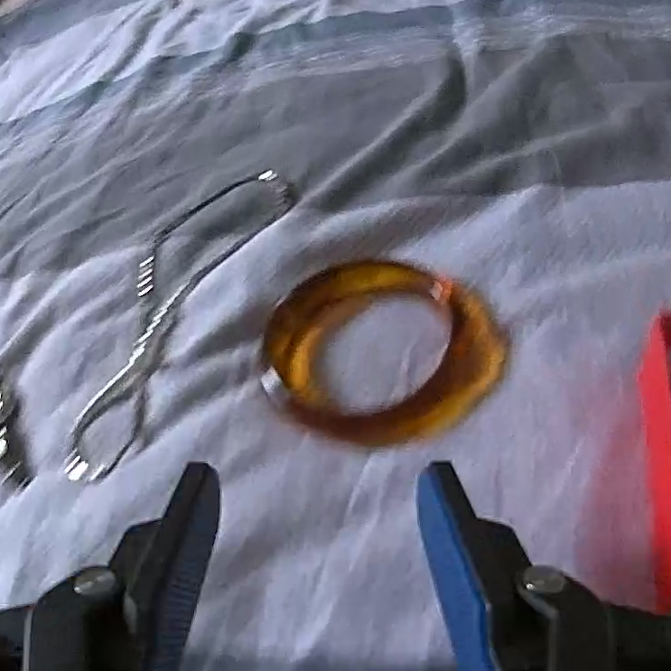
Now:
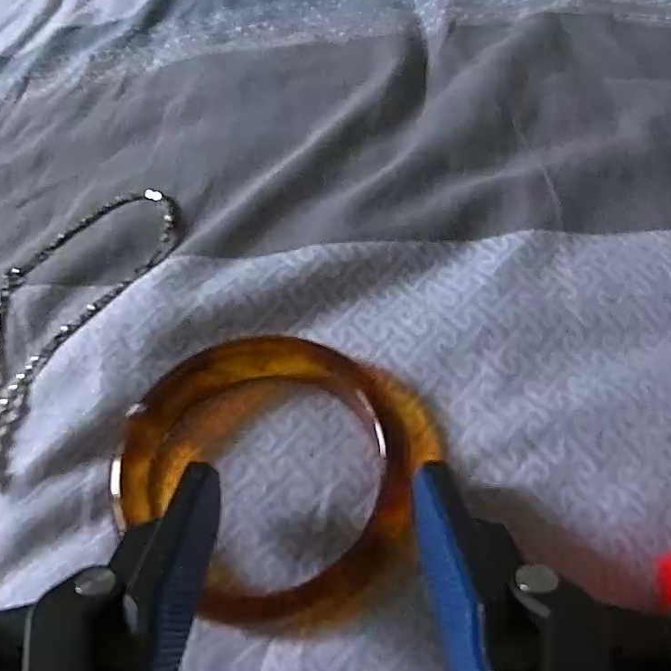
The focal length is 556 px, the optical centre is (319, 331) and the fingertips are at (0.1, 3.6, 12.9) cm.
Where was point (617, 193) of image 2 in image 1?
[603, 161]
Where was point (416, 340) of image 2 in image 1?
[466, 254]
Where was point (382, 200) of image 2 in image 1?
[438, 170]
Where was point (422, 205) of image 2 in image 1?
[466, 173]
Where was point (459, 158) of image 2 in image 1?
[489, 144]
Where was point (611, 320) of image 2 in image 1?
[598, 240]
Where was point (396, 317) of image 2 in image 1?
[453, 242]
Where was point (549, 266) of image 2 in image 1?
[554, 208]
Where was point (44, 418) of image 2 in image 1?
[197, 320]
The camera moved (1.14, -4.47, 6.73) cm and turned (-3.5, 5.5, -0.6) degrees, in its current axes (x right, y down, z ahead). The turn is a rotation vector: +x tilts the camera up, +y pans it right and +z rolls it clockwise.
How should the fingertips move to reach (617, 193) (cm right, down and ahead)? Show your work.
Same point in image 1: (603, 161)
Lens distortion: too large to triangulate
Depth by eye ≈ 15.9 cm
Right of the camera ≈ 9.8 cm
Down from the camera ≈ -4.5 cm
Offset = (right, down, depth) − fingertips = (9.8, -4.5, 15.9) − (0.1, 3.6, 12.9) = (9.7, -8.1, 3.0) cm
Would closing now pinch that exact spot? no
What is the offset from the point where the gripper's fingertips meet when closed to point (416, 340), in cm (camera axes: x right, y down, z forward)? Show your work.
Same point in image 1: (466, 254)
Lens distortion: small
Corrected for the turn = (466, 254) rotated by (3.5, -5.5, 0.6) degrees = (412, 222)
Shift in y = 222 − 340 = -118 px
Pixels from centre = 222 − 331 = -109 px
Depth = (focal length × move down − pixels from centre × move ahead) ÷ shift = (556 × (-4.47) − (-109) × 6.73) ÷ (-118) = (-2485.32 − (-733.57)) ÷ (-118) = -1751.75 ÷ (-118) = 14.8 cm
Right of the camera = (x − centre x) × depth ÷ focal length = (416 − 319) × 14.8 ÷ 556 = 2.6 cm
Down from the camera = (y − centre y) × depth ÷ focal length = (340 − 331) × 14.8 ÷ 556 = 0.2 cm
Offset = (right, down, depth) − fingertips = (2.6, 0.2, 14.8) − (0.1, 3.6, 12.9) = (2.5, -3.4, 1.9) cm
Would closing now pinch that exact spot? no
